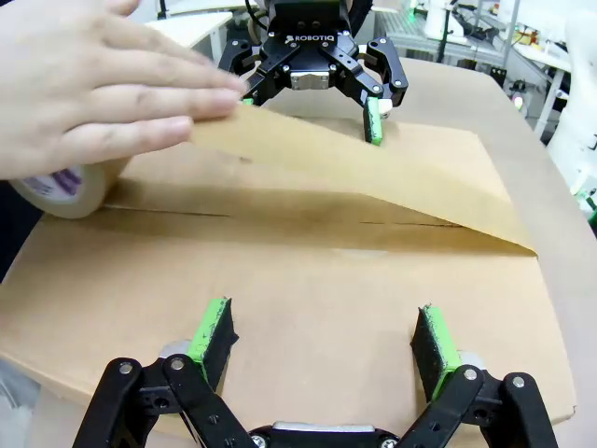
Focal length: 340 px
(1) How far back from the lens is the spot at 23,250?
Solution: 18.3 cm
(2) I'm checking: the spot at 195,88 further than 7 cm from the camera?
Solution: Yes
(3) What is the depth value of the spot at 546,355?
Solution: 13.2 cm
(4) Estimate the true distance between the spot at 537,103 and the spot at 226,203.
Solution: 247.9 cm
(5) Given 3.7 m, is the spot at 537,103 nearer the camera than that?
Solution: Yes
